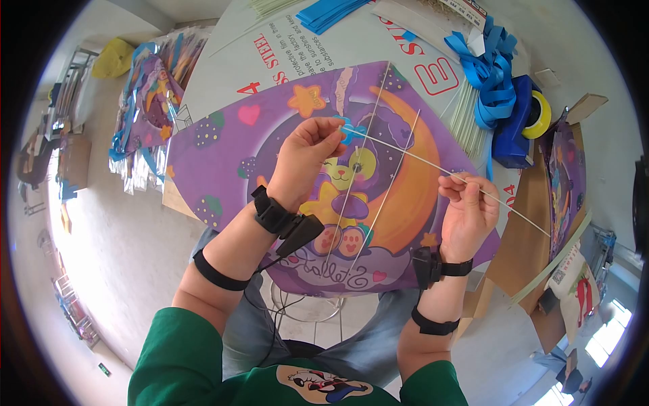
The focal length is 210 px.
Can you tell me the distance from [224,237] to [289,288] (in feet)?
0.740

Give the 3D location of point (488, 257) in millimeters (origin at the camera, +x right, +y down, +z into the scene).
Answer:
(386, 122, 393)

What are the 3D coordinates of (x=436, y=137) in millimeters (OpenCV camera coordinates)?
(192, -130, 330)

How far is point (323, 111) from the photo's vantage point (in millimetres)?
326

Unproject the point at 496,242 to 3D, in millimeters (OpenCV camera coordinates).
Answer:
(401, 85, 384)

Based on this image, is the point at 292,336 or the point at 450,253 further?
the point at 292,336

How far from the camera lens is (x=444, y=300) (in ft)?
0.884

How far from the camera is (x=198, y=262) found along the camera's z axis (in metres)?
0.243

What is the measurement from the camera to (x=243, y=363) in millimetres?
324

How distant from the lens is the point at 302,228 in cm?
27.1

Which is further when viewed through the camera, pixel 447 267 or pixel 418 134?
pixel 418 134

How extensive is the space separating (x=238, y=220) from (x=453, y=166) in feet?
1.205

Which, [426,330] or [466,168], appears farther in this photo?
[466,168]

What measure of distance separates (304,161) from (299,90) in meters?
0.162

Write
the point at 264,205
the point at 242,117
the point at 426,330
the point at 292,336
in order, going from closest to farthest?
the point at 264,205
the point at 426,330
the point at 242,117
the point at 292,336

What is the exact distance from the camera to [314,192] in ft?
1.167

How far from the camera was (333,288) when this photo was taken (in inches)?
15.94

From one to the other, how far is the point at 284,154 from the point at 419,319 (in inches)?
13.24

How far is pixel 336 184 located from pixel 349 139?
0.080 metres

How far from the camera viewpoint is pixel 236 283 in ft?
0.867

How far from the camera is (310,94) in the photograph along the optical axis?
0.315 metres

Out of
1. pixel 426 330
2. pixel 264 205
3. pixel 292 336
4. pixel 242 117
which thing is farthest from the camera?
pixel 292 336

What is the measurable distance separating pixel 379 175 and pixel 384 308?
1.007 feet
